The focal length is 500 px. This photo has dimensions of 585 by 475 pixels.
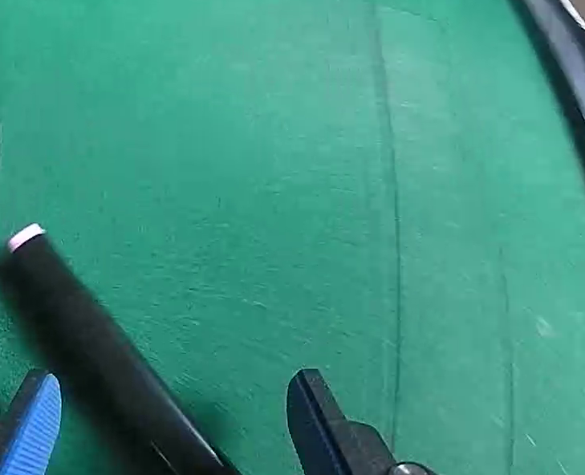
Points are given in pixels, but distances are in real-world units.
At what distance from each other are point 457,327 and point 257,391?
7.7cm

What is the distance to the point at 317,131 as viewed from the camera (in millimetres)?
201

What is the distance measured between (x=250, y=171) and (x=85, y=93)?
0.253 feet

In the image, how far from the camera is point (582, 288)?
0.197m

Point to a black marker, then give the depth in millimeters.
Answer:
(168,423), 121 millimeters

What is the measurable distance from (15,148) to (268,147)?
0.324 feet

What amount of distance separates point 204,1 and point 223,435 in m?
0.207

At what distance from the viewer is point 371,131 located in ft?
0.685

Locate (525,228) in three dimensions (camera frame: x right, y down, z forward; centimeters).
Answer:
(10.5, -0.5, 20.4)

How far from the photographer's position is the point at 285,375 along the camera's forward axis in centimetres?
14.8

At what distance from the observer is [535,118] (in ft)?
0.818

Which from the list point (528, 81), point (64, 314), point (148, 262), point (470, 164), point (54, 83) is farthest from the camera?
point (528, 81)

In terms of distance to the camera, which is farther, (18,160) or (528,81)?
(528,81)

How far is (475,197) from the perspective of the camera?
20.5 centimetres

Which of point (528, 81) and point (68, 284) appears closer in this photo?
point (68, 284)

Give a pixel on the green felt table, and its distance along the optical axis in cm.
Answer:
(257,94), 20.5 cm

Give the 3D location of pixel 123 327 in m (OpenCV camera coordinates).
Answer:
(-0.051, 0.028, 0.143)

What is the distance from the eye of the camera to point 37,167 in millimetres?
163

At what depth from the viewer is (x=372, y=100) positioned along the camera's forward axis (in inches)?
8.65
